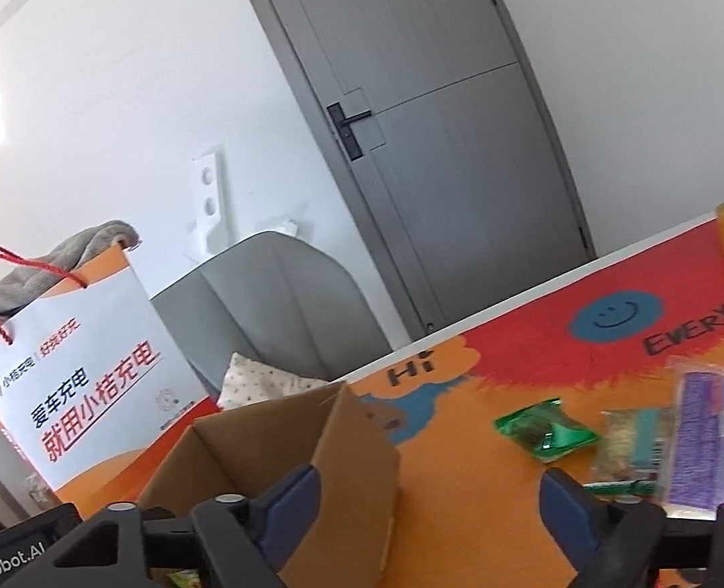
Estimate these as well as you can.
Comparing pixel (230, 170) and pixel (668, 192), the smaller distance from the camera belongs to pixel (668, 192).
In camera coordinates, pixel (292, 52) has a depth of 1.7 meters.
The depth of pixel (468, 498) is 0.3 meters.
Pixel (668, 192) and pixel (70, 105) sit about 2.2 meters from each other.
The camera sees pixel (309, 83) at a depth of 1.8 meters.
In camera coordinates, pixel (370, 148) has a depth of 1.8 meters.
